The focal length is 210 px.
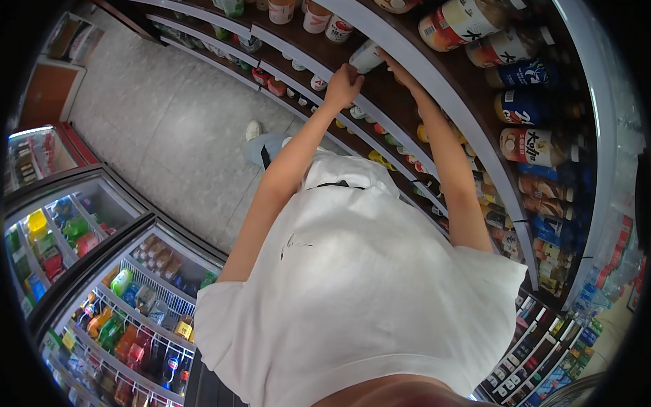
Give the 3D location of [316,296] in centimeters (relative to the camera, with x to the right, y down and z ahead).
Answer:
(-0.9, 9.3, 19.7)

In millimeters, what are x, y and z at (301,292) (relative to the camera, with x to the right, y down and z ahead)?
(-24, 89, 198)

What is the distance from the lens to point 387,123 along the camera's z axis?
1.885ft

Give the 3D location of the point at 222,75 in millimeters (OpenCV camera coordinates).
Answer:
(-631, -777, 1007)

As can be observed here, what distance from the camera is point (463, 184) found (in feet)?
1.006

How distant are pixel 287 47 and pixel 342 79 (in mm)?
219

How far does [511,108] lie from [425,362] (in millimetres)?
415

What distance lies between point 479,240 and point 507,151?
0.203 metres

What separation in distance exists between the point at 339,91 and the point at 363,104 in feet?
0.604

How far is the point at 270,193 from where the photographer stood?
1.085ft

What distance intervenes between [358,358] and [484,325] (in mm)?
135

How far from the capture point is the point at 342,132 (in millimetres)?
1079

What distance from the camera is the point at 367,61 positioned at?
16.52 inches

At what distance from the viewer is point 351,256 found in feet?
0.742

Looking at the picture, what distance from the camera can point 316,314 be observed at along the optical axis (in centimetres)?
18.2

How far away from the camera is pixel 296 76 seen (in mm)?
724

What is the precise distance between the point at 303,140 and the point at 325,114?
80 mm

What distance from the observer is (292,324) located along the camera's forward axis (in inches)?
6.80
